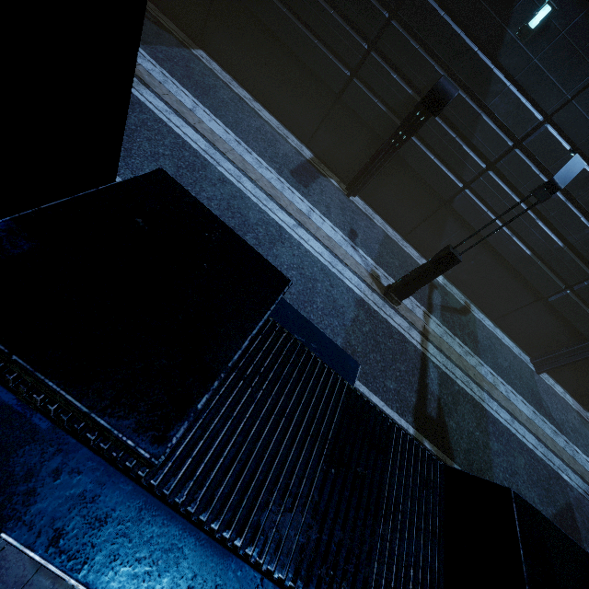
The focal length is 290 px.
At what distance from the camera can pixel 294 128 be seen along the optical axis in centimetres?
1273

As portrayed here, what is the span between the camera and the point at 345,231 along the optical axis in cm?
1082

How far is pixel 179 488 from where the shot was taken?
1.22 meters

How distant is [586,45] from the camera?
845 centimetres

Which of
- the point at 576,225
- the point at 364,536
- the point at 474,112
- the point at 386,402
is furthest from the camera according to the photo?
the point at 576,225

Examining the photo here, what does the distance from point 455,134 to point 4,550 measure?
14.3 metres

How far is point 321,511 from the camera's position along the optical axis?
1490mm

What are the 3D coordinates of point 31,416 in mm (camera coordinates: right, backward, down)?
(-1037, -1162, 481)

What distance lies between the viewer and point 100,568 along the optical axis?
3.46 ft

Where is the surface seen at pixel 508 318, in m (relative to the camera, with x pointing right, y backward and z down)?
(10.04, -13.81, 1.14)

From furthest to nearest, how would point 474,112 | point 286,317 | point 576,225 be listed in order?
point 576,225 → point 474,112 → point 286,317

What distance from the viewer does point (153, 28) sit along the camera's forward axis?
10914 mm

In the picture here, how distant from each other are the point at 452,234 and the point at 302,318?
1270 cm

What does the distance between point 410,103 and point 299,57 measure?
452 cm

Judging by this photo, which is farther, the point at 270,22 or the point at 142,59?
the point at 270,22

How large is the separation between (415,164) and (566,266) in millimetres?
7133

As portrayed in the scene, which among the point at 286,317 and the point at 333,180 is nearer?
the point at 286,317

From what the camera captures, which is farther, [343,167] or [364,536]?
[343,167]

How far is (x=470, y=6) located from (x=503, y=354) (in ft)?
41.2

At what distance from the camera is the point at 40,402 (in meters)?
1.12

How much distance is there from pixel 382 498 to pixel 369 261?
31.0ft

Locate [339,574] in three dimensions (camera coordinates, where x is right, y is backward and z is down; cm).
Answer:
(21, -138, 131)

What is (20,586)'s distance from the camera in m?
2.98
